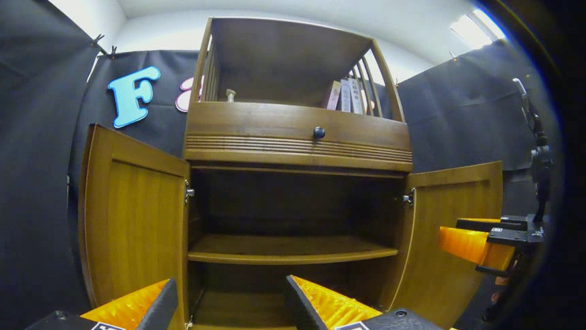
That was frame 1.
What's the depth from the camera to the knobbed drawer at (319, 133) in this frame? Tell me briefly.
44.0 cm, roughly.

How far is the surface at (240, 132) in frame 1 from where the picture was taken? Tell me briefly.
About 41.2 cm from the camera.

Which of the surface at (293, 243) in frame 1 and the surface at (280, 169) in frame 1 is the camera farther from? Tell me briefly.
Looks like the surface at (293, 243) in frame 1.

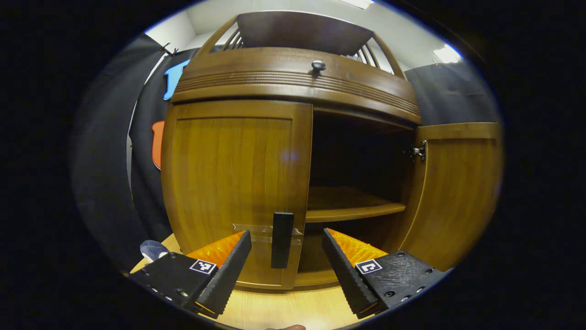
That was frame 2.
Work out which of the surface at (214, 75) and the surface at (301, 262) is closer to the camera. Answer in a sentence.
That would be the surface at (214, 75).

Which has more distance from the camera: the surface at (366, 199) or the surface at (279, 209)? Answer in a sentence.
The surface at (366, 199), it's more distant.

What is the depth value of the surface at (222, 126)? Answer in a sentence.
The surface at (222, 126) sits about 19.0 cm away.

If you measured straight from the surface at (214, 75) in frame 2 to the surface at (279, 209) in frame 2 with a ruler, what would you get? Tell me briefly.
Roughly 27.7 cm.

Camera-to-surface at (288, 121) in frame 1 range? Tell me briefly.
Approximately 43.9 cm.

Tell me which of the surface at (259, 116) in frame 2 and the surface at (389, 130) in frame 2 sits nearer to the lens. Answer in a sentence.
The surface at (259, 116) in frame 2 is in front.

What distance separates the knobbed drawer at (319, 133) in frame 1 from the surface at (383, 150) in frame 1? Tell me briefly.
Straight line: 16.9 cm.

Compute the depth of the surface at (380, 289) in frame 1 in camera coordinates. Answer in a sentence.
The camera is 47.7 cm from the surface at (380, 289) in frame 1.

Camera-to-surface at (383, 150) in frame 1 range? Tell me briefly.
48.6 cm.

